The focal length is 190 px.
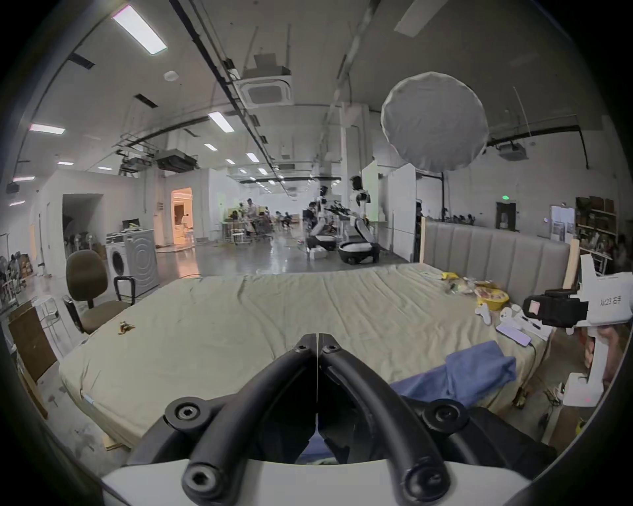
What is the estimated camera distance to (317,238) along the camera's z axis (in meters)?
4.33

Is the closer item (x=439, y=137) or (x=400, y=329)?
(x=400, y=329)

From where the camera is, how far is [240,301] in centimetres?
84.0

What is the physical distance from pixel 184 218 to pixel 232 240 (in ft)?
9.09

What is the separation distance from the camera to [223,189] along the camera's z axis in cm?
684.4

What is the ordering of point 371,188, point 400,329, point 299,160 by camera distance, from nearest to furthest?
point 400,329 → point 371,188 → point 299,160

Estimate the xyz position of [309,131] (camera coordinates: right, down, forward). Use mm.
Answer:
(-298, -5094, 6731)

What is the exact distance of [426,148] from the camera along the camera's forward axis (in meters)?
1.16

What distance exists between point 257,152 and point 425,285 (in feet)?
25.71

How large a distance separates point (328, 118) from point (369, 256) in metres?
5.56

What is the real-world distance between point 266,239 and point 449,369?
655.8 cm

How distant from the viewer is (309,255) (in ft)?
12.87

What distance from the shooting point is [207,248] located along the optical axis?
17.512 ft

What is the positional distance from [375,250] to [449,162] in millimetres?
2137

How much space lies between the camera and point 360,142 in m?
5.67

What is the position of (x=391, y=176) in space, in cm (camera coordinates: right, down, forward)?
(158.2, -163.0, 355.5)

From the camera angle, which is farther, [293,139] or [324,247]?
[293,139]

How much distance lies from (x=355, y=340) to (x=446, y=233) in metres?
1.02

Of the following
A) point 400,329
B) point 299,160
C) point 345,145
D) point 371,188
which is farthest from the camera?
point 299,160

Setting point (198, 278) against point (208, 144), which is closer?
point (198, 278)

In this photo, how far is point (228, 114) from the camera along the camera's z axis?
12.120 ft

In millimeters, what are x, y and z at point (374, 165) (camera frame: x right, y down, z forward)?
(1363, -2094, 3986)

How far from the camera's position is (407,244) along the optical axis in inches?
122.21
